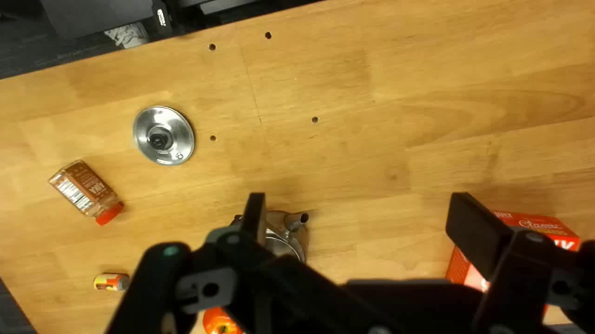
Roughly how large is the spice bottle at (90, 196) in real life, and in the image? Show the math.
Actual size: about 10.7 cm
Endpoints: (62, 168), (112, 218)
Apparent size = sqrt((112 - 62)^2 + (218 - 168)^2) = 71 px
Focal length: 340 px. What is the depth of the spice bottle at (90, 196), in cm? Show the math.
Depth = focal length * actual size / apparent size = 340 * 10.7 / 71 = 51.2 cm
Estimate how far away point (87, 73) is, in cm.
50.1
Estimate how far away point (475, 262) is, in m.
0.139
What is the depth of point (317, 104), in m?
0.490
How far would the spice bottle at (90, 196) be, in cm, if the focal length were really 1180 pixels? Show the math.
Depth = focal length * actual size / apparent size = 1180 * 10.7 / 71 = 177.8 cm
